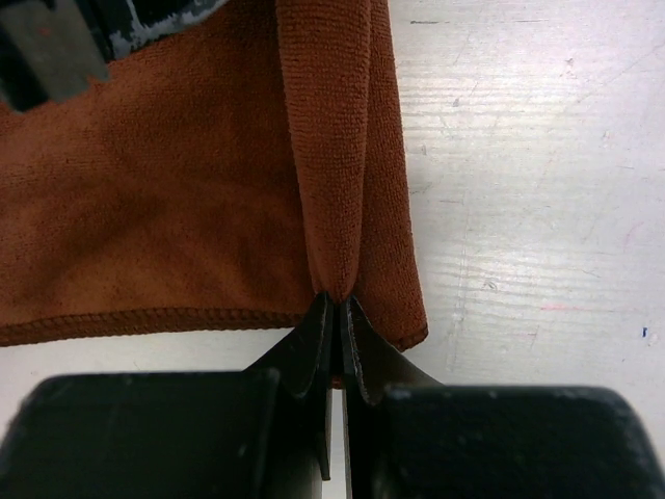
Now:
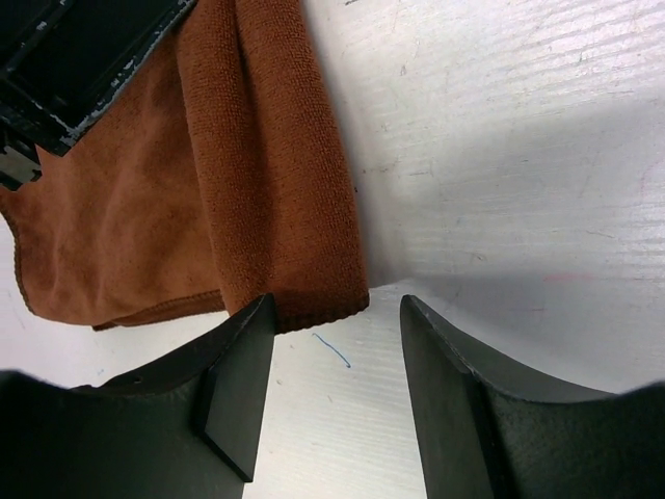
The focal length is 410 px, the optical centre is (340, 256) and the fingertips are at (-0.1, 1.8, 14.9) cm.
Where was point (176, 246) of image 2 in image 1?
[105, 246]
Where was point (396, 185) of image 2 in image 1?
[424, 208]
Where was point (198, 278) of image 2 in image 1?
[131, 290]
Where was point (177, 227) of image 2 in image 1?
[120, 221]
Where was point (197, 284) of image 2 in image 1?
[126, 298]
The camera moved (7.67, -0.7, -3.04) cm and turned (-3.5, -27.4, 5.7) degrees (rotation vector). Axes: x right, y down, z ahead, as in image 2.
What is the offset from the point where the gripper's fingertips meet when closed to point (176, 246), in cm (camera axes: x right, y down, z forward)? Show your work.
Same point in image 1: (105, 246)
Lens distortion: small
Without the rotation = (105, 246) rotated by (3.5, 27.4, -5.7) degrees = (321, 235)
Shift in x = 321 - 176 = 145 px
Pixels from centre = 321 - 340 = -19 px
Depth = (focal length * move right - pixels from centre * move ahead) / shift = (410 * 7.67 - (-19) * (-3.04)) / 145 = (3144.7 - 57.76) / 145 = 3086.94 / 145 = 21.3 cm
Right of the camera = (x - centre x) * depth / focal length = (176 - 340) * 21.3 / 410 = -8.5 cm
Down from the camera = (y - centre y) * depth / focal length = (246 - 256) * 21.3 / 410 = -0.5 cm
From the fingertips = (right, down, depth) - fingertips = (-8.5, -0.5, 21.3) - (-0.1, 1.8, 14.9) = (-8.4, -2.3, 6.4) cm
Between the fingers? no
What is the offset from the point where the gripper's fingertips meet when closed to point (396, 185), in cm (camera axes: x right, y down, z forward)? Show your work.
Same point in image 1: (424, 208)
Lens distortion: small
Without the rotation = (424, 208) rotated by (3.5, 27.4, -5.7) degrees = (665, 144)
Shift in x = 665 - 396 = 269 px
Pixels from centre = 665 - 340 = 325 px
Depth = (focal length * move right - pixels from centre * move ahead) / shift = (410 * 7.67 - 325 * (-3.04)) / 269 = (3144.7 - (-988)) / 269 = 4132.7 / 269 = 15.4 cm
Right of the camera = (x - centre x) * depth / focal length = (396 - 340) * 15.4 / 410 = 2.1 cm
Down from the camera = (y - centre y) * depth / focal length = (185 - 256) * 15.4 / 410 = -2.7 cm
From the fingertips = (right, down, depth) - fingertips = (2.1, -2.7, 15.4) - (-0.1, 1.8, 14.9) = (2.2, -4.5, 0.5) cm
Between the fingers? no
